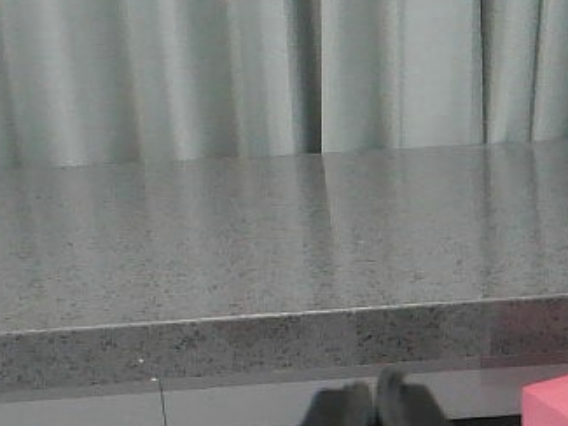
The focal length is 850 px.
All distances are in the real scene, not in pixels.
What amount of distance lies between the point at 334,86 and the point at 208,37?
0.175 metres

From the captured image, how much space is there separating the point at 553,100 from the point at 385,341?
2.276 ft

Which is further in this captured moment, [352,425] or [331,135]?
[331,135]

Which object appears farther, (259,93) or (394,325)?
(259,93)

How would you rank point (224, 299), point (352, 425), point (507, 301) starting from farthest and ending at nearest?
point (224, 299) → point (507, 301) → point (352, 425)

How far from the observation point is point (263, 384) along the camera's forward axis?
558mm

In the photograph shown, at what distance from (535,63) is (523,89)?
38 mm

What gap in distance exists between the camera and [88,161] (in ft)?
3.859

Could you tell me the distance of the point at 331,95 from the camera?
3.729 feet

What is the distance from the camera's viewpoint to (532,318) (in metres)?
0.533

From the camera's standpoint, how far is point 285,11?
3.638 ft

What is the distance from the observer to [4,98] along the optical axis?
1.198m

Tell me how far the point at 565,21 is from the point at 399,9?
0.218 m

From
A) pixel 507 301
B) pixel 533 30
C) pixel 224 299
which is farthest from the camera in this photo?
pixel 533 30

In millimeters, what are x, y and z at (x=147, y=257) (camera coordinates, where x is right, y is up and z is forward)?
(-108, -36, 700)

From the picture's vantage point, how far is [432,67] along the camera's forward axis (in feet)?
3.685

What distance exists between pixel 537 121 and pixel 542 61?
0.079m

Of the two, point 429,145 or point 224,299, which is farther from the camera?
point 429,145

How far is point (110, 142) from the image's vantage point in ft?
3.899

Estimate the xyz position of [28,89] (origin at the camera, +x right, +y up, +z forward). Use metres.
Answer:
(-0.334, 0.161, 1.184)

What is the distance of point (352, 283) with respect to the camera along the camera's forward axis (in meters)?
0.586

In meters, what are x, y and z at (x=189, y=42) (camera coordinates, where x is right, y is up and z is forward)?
(-0.119, 0.218, 1.128)

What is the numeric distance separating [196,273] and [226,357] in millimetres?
109
